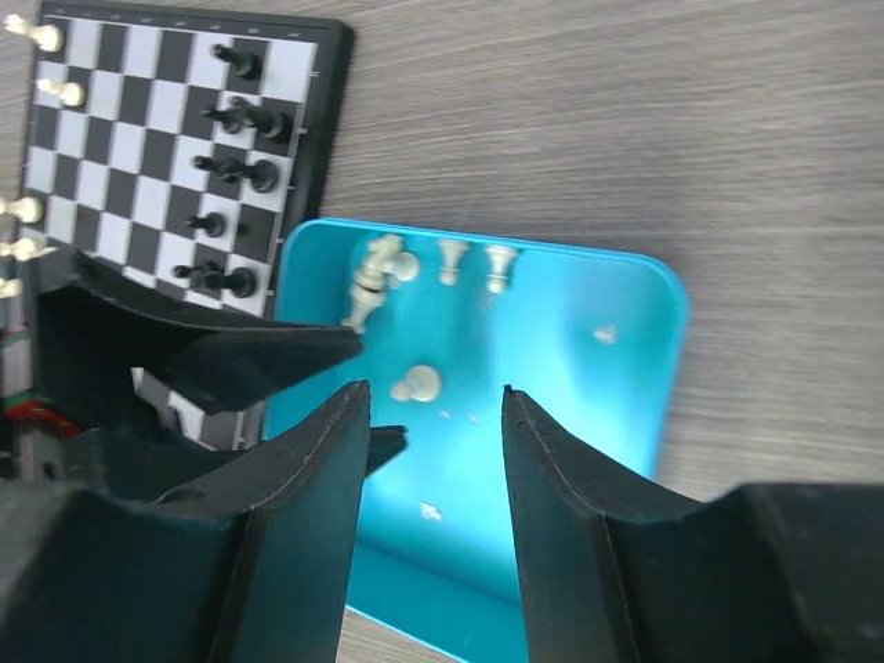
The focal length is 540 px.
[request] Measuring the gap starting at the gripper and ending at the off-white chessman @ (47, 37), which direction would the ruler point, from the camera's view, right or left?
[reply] left
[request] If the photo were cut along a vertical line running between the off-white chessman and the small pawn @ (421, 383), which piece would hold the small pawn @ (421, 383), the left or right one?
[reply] right
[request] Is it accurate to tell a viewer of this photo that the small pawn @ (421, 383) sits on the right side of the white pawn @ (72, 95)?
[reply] yes
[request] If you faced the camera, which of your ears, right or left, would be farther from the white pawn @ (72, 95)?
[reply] left
